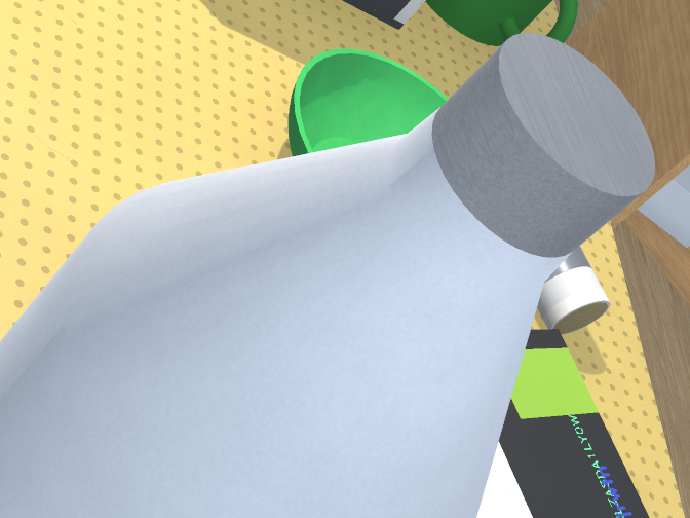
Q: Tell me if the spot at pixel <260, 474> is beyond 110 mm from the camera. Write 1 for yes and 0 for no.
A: 1
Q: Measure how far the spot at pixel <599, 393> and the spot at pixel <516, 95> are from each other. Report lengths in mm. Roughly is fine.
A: 533
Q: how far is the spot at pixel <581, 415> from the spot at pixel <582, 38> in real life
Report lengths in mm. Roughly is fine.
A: 1698
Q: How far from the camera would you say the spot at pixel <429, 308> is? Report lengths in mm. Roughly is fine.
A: 219
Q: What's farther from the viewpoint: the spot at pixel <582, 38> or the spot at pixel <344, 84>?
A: spot at pixel <582, 38>
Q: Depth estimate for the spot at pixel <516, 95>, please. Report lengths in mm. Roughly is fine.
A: 206
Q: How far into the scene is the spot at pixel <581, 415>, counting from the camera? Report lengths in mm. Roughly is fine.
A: 665
